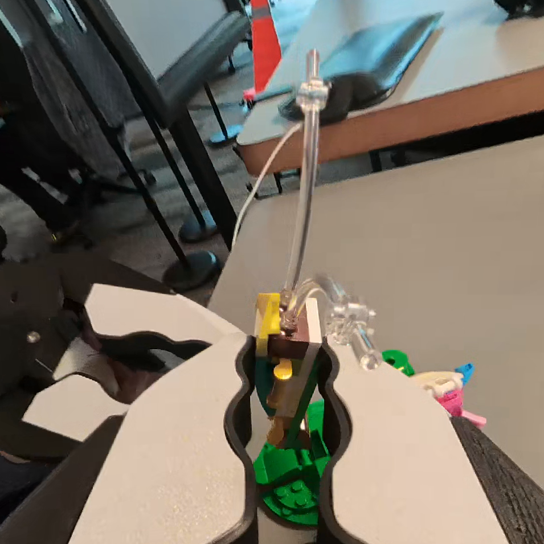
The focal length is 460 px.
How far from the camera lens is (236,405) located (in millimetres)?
92

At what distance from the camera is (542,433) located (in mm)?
189

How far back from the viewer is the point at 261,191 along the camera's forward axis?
171.6 centimetres

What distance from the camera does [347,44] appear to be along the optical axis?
0.53m

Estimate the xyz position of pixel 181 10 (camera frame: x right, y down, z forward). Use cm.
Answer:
(-7.0, -19.7, 42.0)

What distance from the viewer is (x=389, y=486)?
7.0 cm

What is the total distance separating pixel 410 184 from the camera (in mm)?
399

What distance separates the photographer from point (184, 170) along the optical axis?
9.485 feet

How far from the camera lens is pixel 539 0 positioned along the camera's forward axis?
1.475ft

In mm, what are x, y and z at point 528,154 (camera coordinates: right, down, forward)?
(198, -84, 371)

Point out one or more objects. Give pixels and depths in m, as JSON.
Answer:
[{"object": "stem", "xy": [307, 176], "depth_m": 0.130}]
